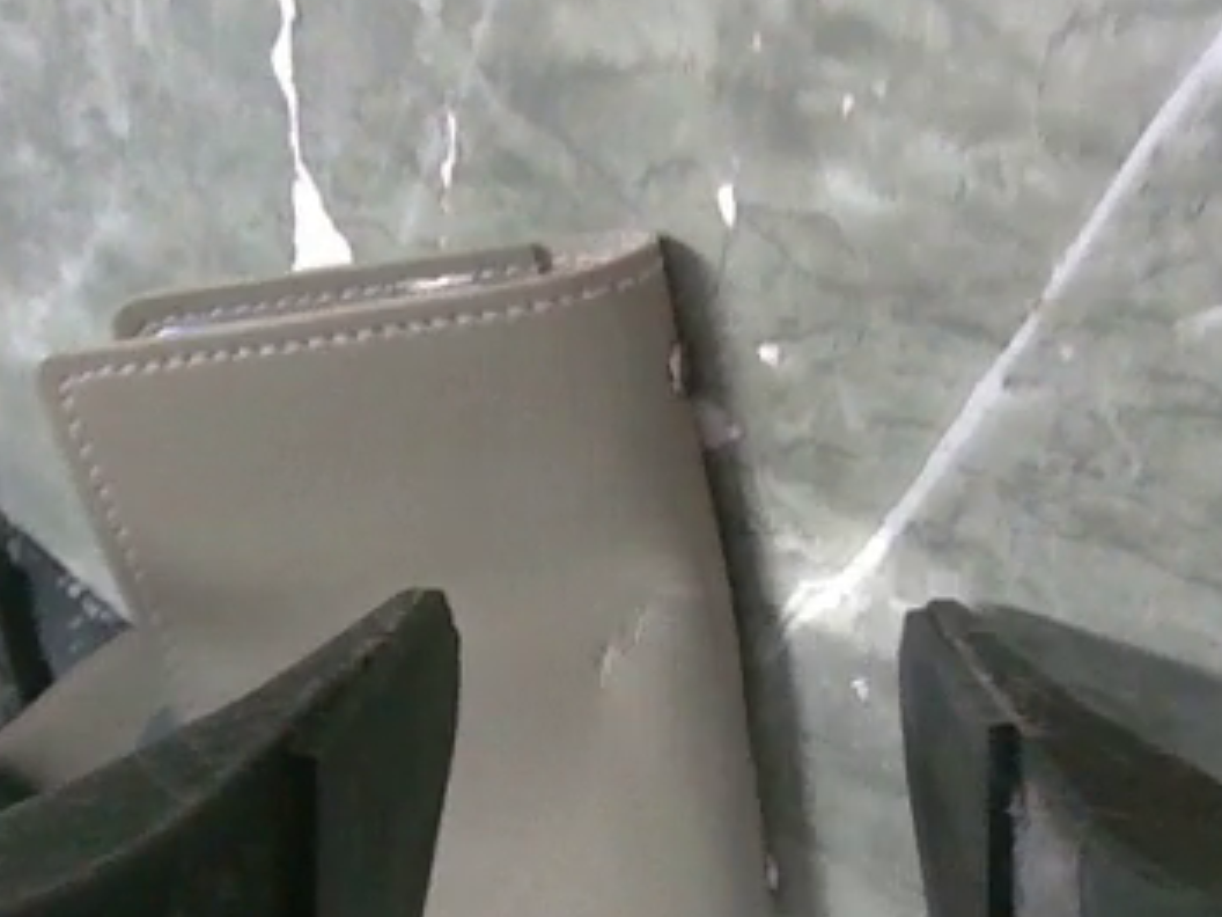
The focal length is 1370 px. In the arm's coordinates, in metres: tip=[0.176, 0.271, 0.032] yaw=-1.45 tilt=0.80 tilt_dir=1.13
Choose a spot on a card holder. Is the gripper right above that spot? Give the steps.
Card holder: pixel (300, 449)
Spot straight below the gripper: (821, 535)
Error right in the image: about -0.052 m
Error up in the image: about 0.007 m
Image right, in the arm's axes = (cos(yaw), sin(yaw)) = (cos(-1.45), sin(-1.45)) = (0.121, -0.993)
Image up, in the arm's axes = (-sin(yaw), cos(yaw)) = (0.993, 0.121)
Move = error right * image right + error up * image up = -0.052 * (0.121, -0.993) + 0.007 * (0.993, 0.121) = (0.001, 0.052) m
New position = tip + move = (0.176, 0.271) + (0.001, 0.052) = (0.177, 0.323) m
Distance to move = sqrt(0.001^2 + 0.052^2) = 0.052 m
Lined up (within 0.02 m)? 0.052 >= 0.02, so no
